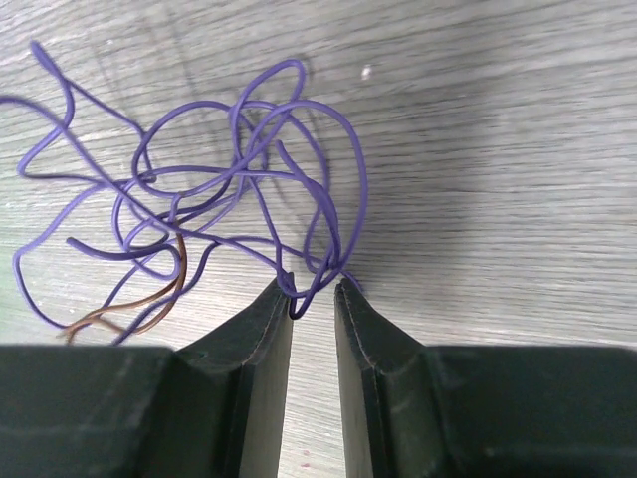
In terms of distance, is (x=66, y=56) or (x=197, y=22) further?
(x=66, y=56)

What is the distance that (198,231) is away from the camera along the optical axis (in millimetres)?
164

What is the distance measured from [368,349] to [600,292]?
79 mm

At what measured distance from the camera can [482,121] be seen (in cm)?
10.2

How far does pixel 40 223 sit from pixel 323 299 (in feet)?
0.555

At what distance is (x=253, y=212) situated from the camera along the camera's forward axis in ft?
0.488

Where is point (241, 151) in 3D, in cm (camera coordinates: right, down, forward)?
(-2.7, -3.0, 13.5)

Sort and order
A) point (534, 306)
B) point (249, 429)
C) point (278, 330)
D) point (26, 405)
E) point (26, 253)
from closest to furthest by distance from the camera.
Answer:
point (26, 405), point (249, 429), point (278, 330), point (534, 306), point (26, 253)

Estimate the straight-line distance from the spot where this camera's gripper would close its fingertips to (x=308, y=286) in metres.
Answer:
0.009

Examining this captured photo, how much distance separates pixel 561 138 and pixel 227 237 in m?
0.121

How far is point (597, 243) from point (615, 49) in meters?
0.049

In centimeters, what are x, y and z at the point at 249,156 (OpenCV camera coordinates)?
(-2.3, -2.7, 12.8)

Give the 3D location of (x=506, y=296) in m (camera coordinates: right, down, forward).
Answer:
(0.060, 0.019, 0.125)

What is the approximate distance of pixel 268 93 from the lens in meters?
0.121

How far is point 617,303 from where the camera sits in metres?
0.112

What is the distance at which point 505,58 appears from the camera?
0.303ft

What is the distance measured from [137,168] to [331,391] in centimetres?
13.5

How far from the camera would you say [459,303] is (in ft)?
0.438

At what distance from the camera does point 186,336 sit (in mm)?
214

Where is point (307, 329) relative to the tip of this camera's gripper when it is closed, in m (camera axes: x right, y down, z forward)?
(-0.003, 0.022, 0.022)

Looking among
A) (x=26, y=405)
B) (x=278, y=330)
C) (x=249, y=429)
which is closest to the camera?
(x=26, y=405)

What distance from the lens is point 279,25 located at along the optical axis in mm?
109

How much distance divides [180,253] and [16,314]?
222 millimetres

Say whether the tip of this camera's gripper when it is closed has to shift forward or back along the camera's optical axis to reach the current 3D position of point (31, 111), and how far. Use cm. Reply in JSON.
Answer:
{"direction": "forward", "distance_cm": 1.9}

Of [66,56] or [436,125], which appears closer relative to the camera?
[436,125]

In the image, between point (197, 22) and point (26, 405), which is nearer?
point (26, 405)

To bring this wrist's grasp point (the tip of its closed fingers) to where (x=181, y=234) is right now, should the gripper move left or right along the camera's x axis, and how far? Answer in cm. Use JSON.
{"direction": "left", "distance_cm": 5.3}
